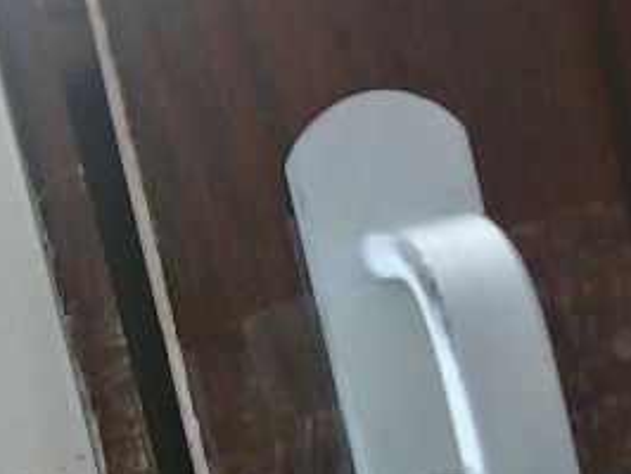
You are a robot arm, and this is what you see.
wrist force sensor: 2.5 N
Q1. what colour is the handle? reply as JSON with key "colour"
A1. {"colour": "silver"}

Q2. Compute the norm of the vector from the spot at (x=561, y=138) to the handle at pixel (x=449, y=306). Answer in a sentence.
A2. Between the spot at (x=561, y=138) and the handle at pixel (x=449, y=306), the distance is 69 mm.

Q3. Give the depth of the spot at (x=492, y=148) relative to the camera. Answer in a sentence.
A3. The camera sees the spot at (x=492, y=148) at a depth of 198 mm.

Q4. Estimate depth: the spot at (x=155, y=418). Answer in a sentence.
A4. From the lens, the spot at (x=155, y=418) is about 262 mm away.

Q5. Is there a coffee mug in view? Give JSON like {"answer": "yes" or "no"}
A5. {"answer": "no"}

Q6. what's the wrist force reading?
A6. 2.5 N

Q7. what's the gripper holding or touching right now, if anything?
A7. No gripper is visible in the photo, and nothing is seen being held or touched.

